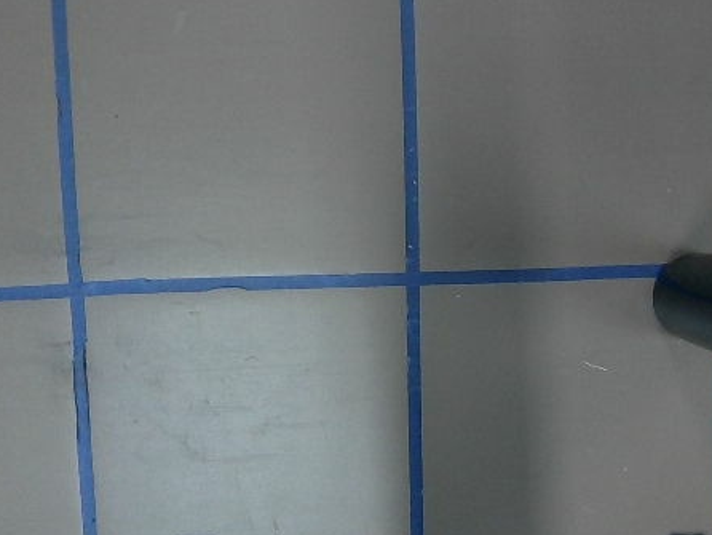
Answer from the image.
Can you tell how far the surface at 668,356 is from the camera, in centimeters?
I'd say 54.8 centimeters.
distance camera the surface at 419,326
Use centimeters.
54.2 centimeters from the camera.
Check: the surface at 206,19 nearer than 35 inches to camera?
Yes.
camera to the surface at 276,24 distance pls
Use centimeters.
52.6 centimeters from the camera.
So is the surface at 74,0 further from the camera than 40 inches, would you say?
No.
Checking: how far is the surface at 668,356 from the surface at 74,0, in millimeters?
Somewhere around 498 millimeters.
